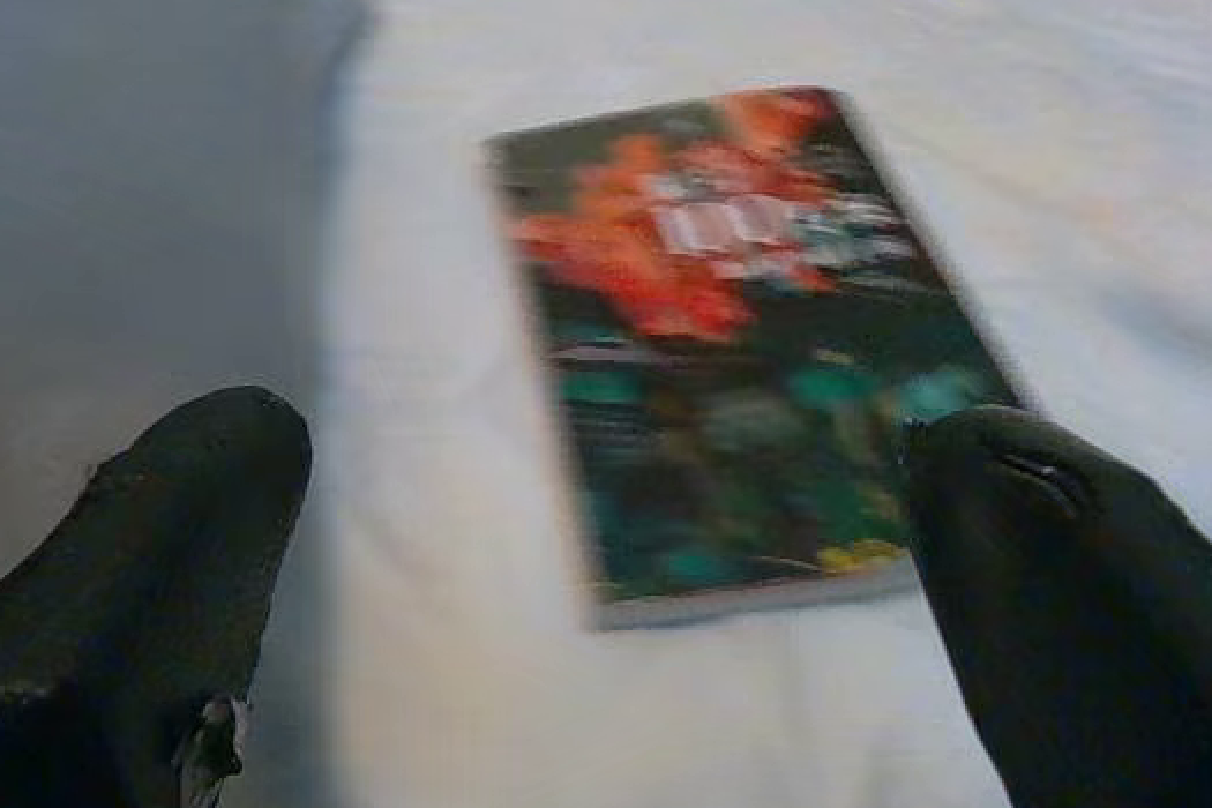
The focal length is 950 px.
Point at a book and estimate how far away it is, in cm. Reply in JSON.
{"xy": [749, 319], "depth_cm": 31.2}
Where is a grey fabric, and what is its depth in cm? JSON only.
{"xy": [68, 31], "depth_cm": 20.5}
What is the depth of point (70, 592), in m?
0.065
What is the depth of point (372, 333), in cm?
32.3
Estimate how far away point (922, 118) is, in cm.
40.0
